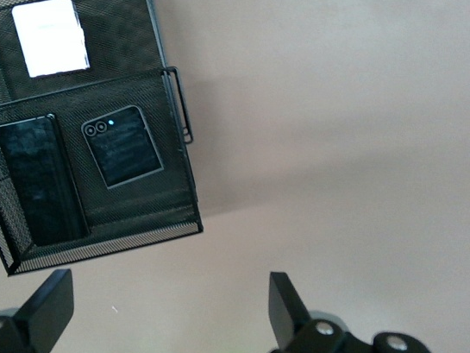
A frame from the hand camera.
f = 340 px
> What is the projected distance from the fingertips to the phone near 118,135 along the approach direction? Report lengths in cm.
It's 32.8 centimetres.
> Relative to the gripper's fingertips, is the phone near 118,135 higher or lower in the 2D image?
In the 2D image, the phone near 118,135 appears higher than the gripper's fingertips.
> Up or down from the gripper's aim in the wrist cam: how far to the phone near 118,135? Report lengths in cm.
A correction of 5.5 centimetres up.
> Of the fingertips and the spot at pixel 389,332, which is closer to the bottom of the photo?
The spot at pixel 389,332 is closer to the bottom edge than the fingertips.
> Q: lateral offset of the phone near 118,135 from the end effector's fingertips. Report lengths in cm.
That's 9.8 centimetres to the left.
